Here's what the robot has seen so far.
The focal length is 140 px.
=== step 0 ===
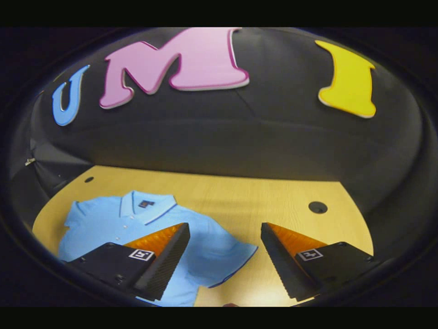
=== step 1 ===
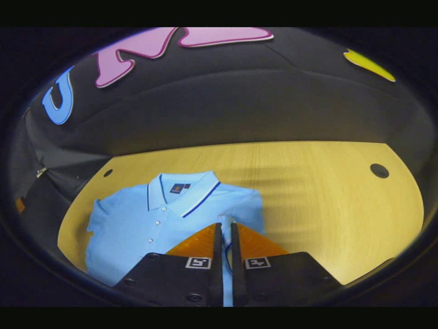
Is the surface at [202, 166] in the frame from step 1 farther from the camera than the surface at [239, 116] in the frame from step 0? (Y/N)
Y.
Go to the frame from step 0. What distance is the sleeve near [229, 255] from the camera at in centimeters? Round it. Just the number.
20
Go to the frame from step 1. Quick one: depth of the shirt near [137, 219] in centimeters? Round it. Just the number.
25
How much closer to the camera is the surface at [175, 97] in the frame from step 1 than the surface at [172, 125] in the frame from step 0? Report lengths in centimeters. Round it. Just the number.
7
